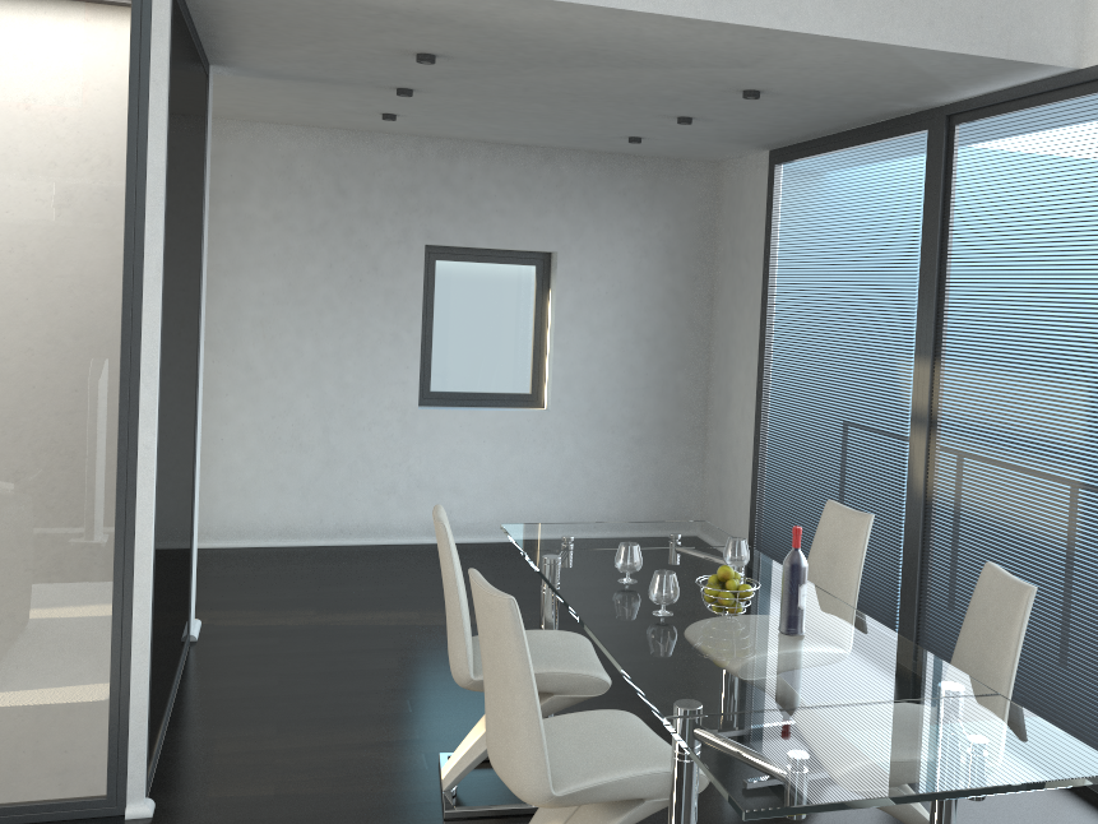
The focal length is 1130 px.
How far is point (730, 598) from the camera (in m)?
3.532
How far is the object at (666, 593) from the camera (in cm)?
358.5
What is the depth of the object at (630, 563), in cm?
396.4
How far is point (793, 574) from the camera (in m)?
3.398
